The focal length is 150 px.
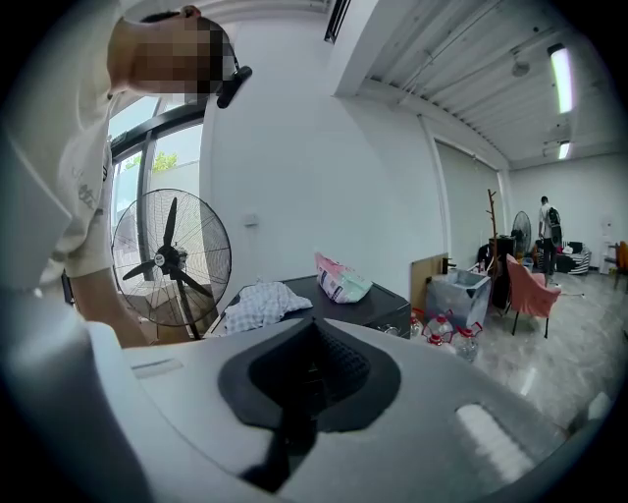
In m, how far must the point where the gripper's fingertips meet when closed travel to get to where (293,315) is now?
0.334

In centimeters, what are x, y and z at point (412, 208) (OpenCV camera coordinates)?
(91.8, -36.5, 122.6)

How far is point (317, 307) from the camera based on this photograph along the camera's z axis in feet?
1.469

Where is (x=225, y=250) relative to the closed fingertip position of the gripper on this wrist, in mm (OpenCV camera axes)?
(-481, -41, 641)

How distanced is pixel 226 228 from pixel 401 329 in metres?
1.112

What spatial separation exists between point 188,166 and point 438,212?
2561 mm

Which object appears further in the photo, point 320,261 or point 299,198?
point 299,198

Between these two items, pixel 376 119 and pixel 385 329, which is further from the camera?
pixel 376 119

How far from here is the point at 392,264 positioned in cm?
121.8

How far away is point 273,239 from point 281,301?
642 millimetres

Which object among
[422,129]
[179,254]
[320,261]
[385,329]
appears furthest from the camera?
[422,129]

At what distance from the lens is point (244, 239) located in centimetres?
98.3

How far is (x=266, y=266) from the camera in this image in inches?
40.39

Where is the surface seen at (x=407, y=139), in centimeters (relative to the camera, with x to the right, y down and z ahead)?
(95.7, -111.5, 118.1)

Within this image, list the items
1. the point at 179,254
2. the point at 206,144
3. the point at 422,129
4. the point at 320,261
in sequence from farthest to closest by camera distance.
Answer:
1. the point at 422,129
2. the point at 206,144
3. the point at 179,254
4. the point at 320,261

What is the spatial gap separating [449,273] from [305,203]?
1620 millimetres

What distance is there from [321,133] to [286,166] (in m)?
0.415

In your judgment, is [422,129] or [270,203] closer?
[270,203]

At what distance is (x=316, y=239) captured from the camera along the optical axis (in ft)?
3.528

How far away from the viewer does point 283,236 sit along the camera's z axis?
103.1 cm

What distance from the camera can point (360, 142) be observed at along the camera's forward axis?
108.1 cm

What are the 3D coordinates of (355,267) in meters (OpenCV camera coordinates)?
(0.327, 0.157, 1.150)

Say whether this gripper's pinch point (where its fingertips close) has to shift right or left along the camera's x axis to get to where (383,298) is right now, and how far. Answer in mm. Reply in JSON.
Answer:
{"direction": "right", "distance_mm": 224}

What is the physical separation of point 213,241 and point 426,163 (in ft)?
6.640

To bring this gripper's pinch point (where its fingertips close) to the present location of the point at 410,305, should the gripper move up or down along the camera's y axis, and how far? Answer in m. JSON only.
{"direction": "down", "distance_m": 0.110}

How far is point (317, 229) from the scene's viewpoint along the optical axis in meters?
1.070

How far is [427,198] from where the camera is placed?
49.75 inches
